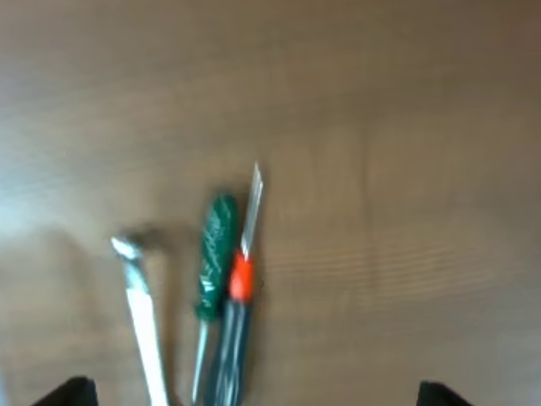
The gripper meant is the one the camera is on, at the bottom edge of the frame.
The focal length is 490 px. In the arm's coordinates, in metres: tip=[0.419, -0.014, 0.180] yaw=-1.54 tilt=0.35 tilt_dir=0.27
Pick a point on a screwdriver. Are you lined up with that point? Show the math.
Screwdriver: pixel (224, 385)
Going straight down, the gripper lands at: (286, 253)
Error right in the image ≈ -0.035 m
Error up in the image ≈ -0.077 m
Image right, in the arm's axes = (cos(yaw), sin(yaw)) = (cos(-1.54), sin(-1.54)) = (0.031, -1.000)
Image up, in the arm's axes = (-sin(yaw), cos(yaw)) = (1.000, 0.031)
Move = error right × image right + error up × image up = -0.035 × (0.031, -1.000) + (-0.077) × (1.000, 0.031) = (-0.078, 0.033) m
Goal = tip + move = (0.419, -0.014) + (-0.078, 0.033) = (0.341, 0.019) m
Length of the move = √((-0.078)² + 0.033²) = 0.085 m
Lined up (within 0.02 m)? 0.085 ≥ 0.02, so no
